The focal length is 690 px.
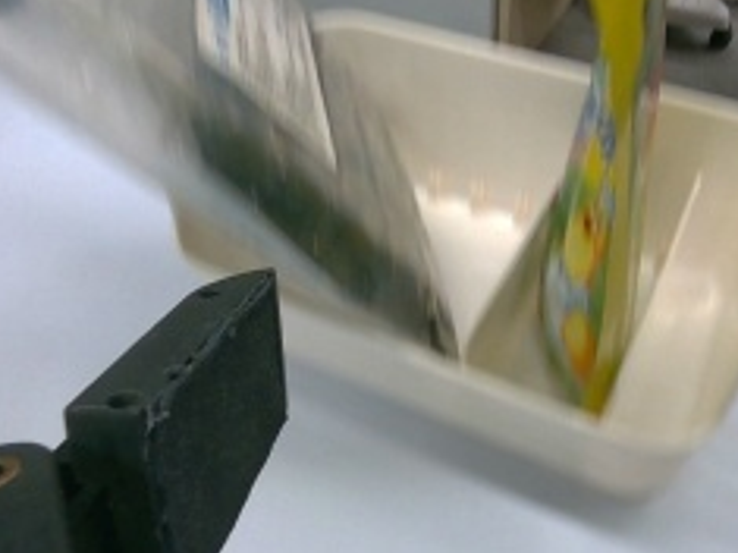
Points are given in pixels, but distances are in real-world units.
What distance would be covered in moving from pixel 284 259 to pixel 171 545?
13.6cm

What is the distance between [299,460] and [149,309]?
113 mm

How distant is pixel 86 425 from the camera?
6.8cm

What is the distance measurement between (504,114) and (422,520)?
185mm

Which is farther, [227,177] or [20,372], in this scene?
[20,372]

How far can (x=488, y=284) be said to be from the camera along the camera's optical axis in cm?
32.5

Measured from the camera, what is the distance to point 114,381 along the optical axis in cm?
7.2

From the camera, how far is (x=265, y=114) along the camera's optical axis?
202 millimetres

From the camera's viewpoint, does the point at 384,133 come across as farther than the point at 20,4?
Yes

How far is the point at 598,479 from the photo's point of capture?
0.239 m

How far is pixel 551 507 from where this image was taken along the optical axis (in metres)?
0.247

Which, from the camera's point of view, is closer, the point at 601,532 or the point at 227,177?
the point at 227,177

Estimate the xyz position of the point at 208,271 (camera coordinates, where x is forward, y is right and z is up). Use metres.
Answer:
(0.289, -0.063, 0.002)

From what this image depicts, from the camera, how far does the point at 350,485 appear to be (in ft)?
0.864

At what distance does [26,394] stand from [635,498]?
25.1cm

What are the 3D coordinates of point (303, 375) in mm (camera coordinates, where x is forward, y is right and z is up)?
(301, -27, -42)

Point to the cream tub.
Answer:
(692, 422)

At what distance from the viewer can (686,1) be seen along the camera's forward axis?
63.37 inches
